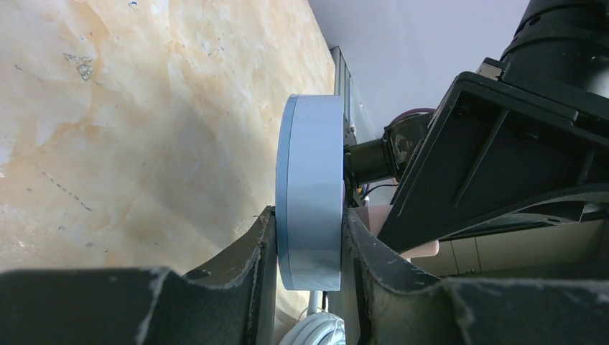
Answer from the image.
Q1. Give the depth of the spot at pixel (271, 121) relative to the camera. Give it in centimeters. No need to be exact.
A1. 29

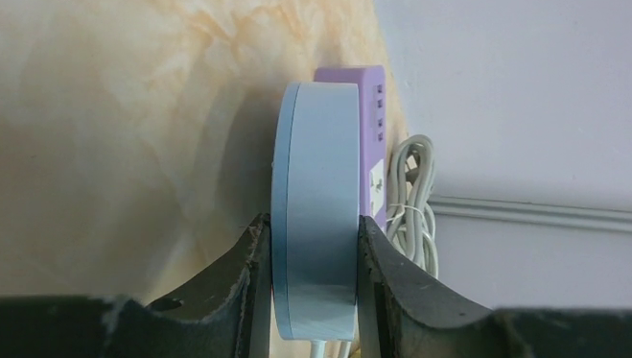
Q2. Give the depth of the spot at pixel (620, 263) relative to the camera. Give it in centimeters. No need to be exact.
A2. 65

